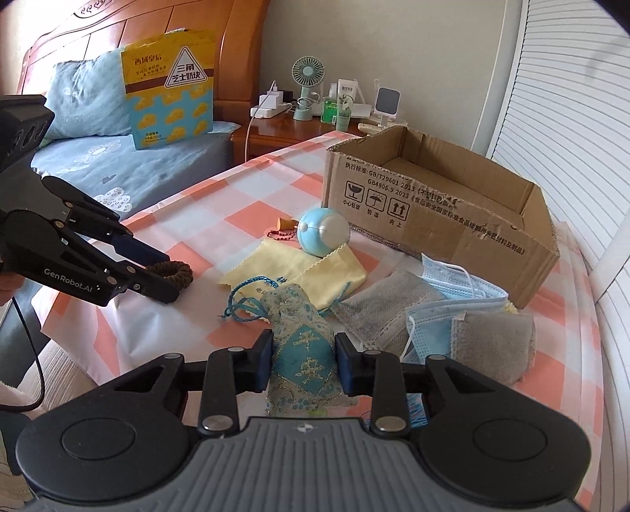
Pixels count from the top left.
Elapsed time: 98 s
<question>What's the depth to the spot at pixel (401, 128)? Give it in cm. Format: JSON</question>
<answer>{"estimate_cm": 43.1}</answer>
<question>How far do you reckon the spot at pixel (396, 249) is from the spot at pixel (191, 128)? Give it in cm. Format: JSON</question>
<answer>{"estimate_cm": 68.4}</answer>
<question>distance from the sachet near (301, 347) to the spot at pixel (221, 186)? Give it in cm. Format: JSON</question>
<answer>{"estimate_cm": 30.4}</answer>
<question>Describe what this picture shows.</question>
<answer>A black gripper holds a small patterned fabric pouch over a checked tablecloth with face masks, cloths, a ball and an open cardboard box, while another gripper reaches in from the left and a bed stands behind.</answer>
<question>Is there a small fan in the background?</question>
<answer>Yes, there is.</answer>
<question>Of the sachet near (301, 347) and the spot at pixel (267, 71), which one is farther from the camera? Format: JSON</question>
<answer>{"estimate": "spot at pixel (267, 71)"}</answer>
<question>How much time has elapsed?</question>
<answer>98 seconds</answer>
